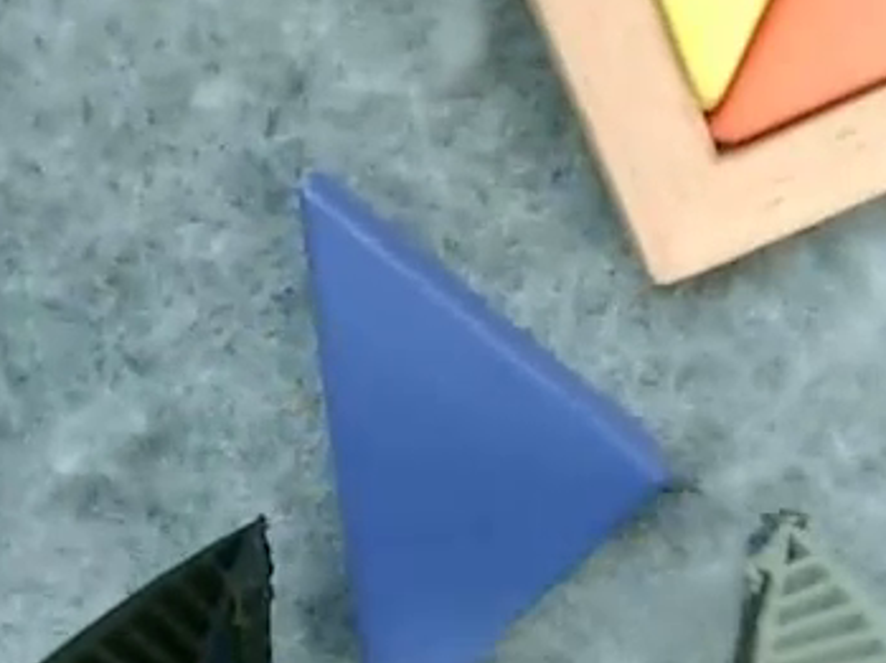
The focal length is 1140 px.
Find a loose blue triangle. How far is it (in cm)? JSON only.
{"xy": [450, 417], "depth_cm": 11.5}
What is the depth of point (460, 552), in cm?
11.9
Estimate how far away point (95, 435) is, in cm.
12.8
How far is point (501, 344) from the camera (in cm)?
11.4
